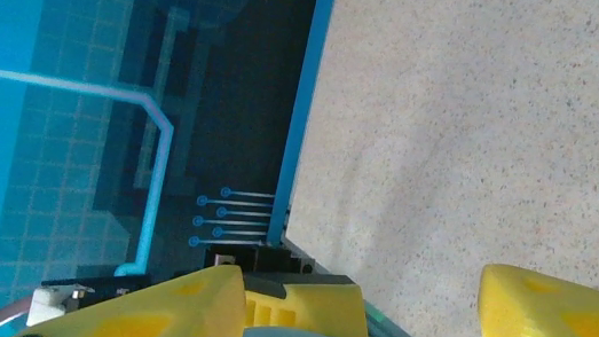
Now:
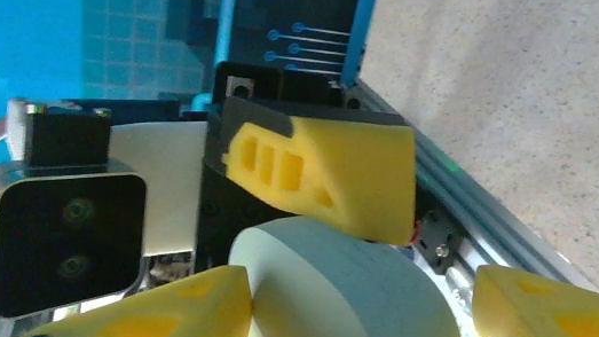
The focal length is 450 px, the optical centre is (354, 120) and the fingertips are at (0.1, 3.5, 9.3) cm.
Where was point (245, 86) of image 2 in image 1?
[229, 262]
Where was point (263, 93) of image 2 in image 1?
[245, 266]
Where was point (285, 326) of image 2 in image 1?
out of view
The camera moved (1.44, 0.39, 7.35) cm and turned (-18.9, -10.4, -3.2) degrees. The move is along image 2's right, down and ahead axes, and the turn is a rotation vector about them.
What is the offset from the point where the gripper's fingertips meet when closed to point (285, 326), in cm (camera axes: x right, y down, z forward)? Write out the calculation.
Match in image 1: out of view, so can't triangulate
Depth by eye ≈ 8.4 cm
Right of the camera = (x - centre x) * depth / focal length = (285 - 354) * 8.4 / 450 = -1.3 cm
Down from the camera = (y - centre y) * depth / focal length = (326 - 120) * 8.4 / 450 = 3.8 cm
Offset = (right, down, depth) - fingertips = (-1.3, 3.8, 8.4) - (0.1, 3.5, 9.3) = (-1.4, 0.3, -0.9) cm
Between the fingers? yes
